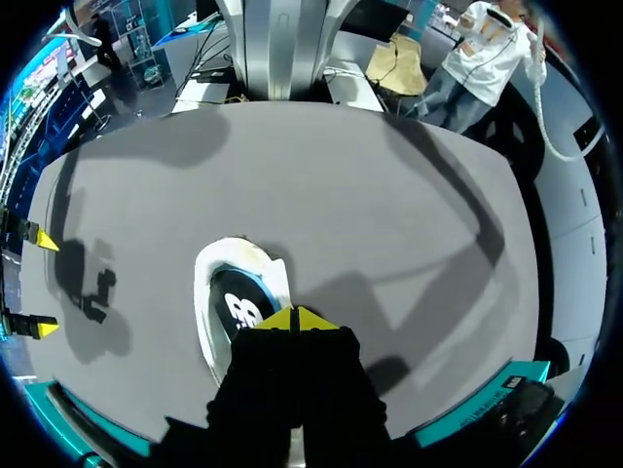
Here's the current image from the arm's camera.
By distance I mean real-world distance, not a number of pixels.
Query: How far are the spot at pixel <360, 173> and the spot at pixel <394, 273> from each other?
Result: 0.157m
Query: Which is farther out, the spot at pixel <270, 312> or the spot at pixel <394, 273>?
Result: the spot at pixel <394, 273>
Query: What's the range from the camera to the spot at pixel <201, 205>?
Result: 0.252m
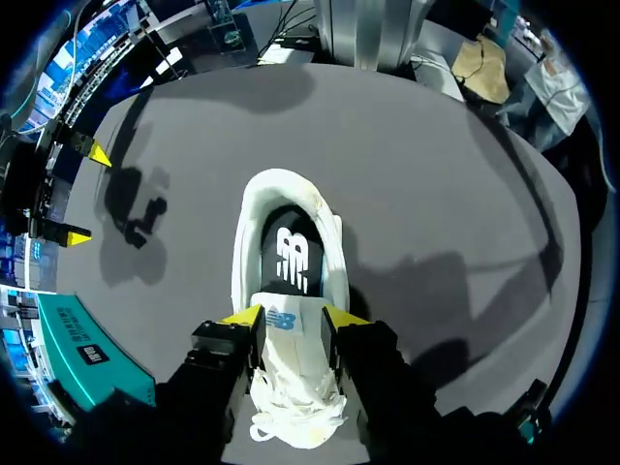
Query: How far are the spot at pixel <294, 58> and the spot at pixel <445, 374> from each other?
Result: 0.978m
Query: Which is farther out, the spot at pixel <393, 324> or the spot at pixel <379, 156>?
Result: the spot at pixel <379, 156>
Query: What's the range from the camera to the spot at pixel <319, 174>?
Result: 0.238m
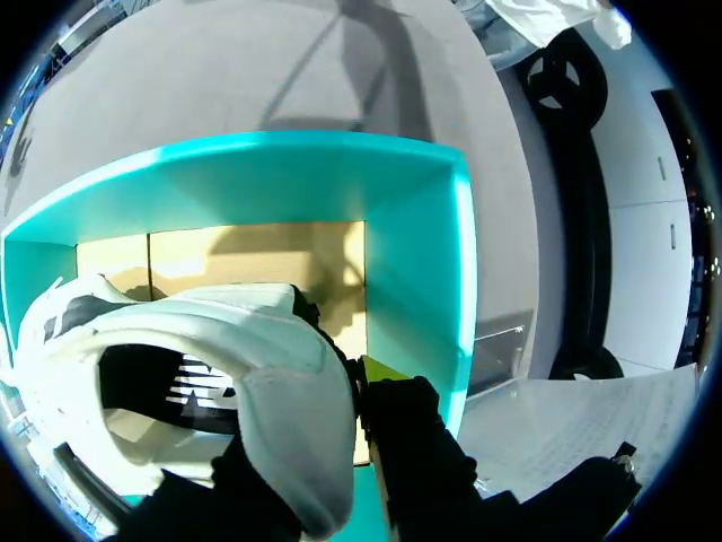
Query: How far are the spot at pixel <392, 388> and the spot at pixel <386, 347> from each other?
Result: 0.091m
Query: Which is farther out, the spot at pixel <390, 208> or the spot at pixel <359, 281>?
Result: the spot at pixel <359, 281>
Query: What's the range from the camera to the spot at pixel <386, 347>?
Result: 0.168m
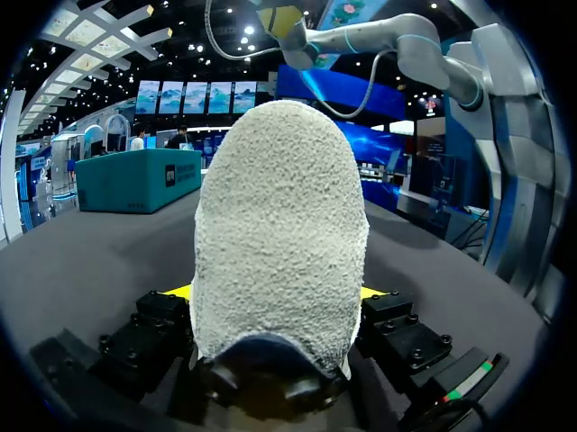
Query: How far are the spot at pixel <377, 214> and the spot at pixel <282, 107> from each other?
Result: 0.455m
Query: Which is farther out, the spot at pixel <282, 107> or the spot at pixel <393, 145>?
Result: the spot at pixel <393, 145>
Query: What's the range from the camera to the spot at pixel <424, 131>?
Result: 2.811m
